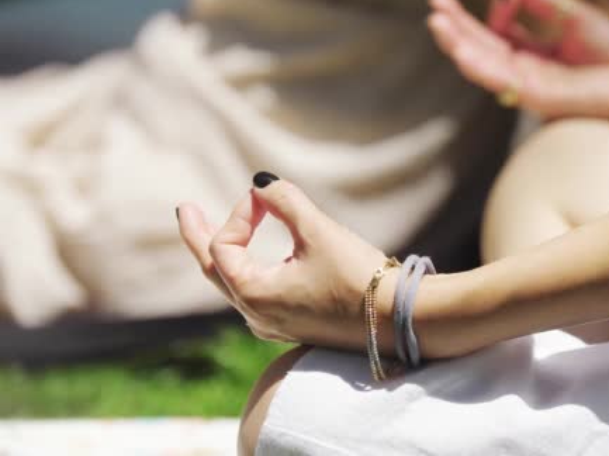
the gray bracelet at (400,307) depth estimate = 0.84 m
the gold bracelet at (373,318) depth from viewpoint = 0.84 m
physical length of the gold bracelet at (373,318) = 0.07 m
